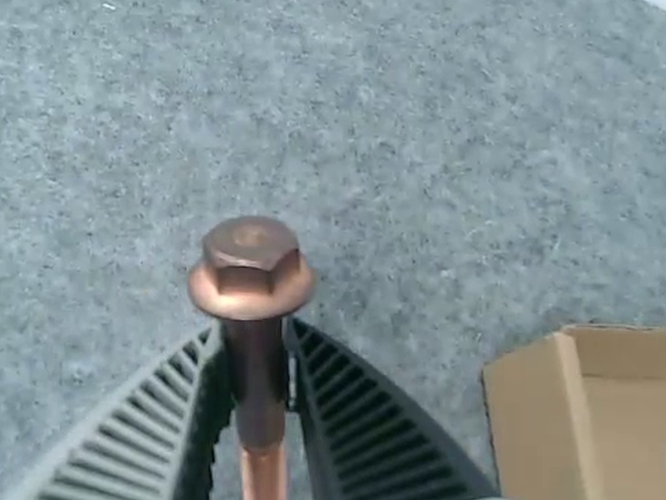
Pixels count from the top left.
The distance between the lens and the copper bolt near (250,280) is 104 millimetres.
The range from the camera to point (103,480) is 86 millimetres.
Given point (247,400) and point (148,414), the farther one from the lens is point (247,400).
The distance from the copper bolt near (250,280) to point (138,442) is 31 millimetres.
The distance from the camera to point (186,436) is 94 millimetres.
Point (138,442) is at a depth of 91 millimetres.
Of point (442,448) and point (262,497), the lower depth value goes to point (442,448).
